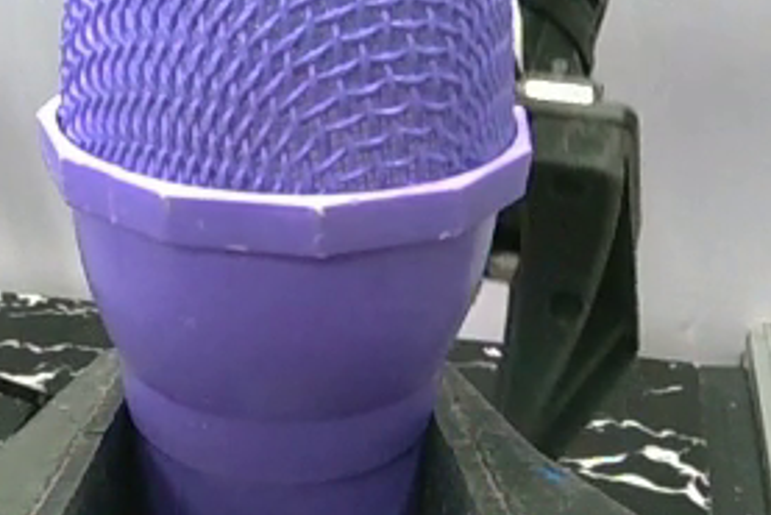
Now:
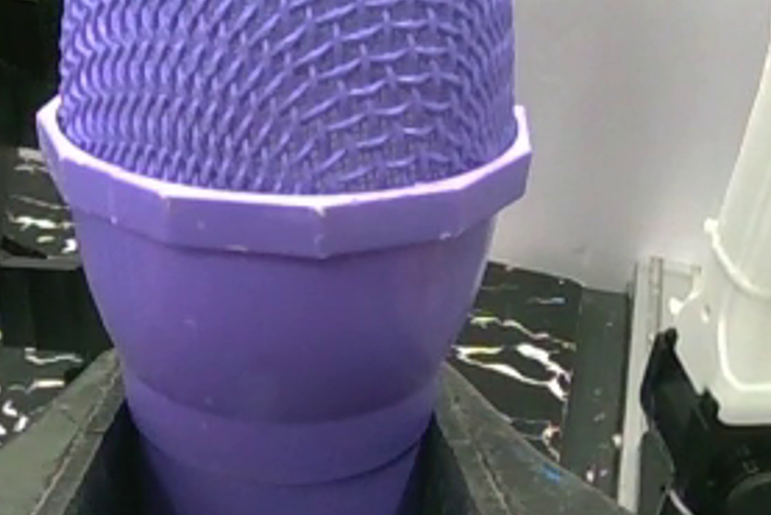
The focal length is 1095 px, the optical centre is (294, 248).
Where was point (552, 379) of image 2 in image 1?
[688, 485]
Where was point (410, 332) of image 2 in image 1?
on the gripper
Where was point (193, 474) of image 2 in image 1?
on the gripper
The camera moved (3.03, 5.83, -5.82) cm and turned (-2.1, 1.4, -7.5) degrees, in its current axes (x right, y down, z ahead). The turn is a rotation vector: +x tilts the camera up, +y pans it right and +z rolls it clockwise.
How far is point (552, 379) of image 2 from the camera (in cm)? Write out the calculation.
Same point in image 1: (688, 485)
Lens distortion: small
Without the rotation = (688, 485) rotated by (2.1, -1.4, 7.5) degrees = (624, 488)
Shift in y = 488 - 379 = 109 px
Pixels from centre = 488 - 248 = 240 px
Depth = (focal length · move down - pixels from centre · move ahead) / shift = (1095 · 5.83 - 240 · (-5.82)) / 109 = (6383.85 - (-1396.8)) / 109 = 7780.65 / 109 = 71.4 cm
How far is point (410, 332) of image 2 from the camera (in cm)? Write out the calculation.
Same point in image 1: it moves with the camera, so can't triangulate
Estimated depth ≈ 10.2 cm
